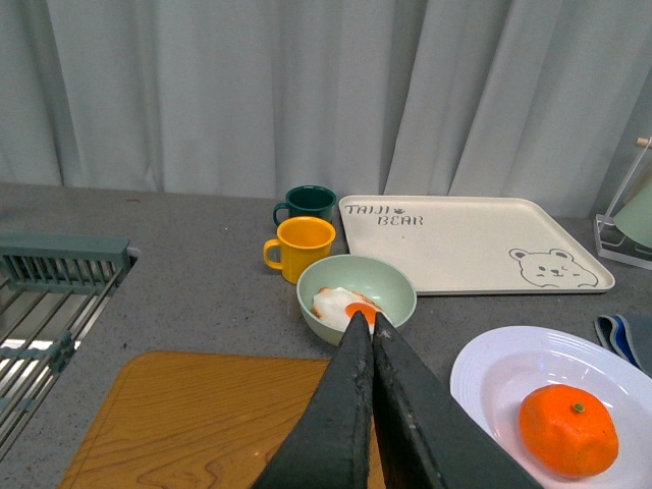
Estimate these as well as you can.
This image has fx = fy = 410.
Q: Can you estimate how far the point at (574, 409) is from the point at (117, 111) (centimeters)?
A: 73 centimetres
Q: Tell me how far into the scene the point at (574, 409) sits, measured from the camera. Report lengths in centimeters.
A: 33 centimetres
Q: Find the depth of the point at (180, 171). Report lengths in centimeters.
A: 72 centimetres
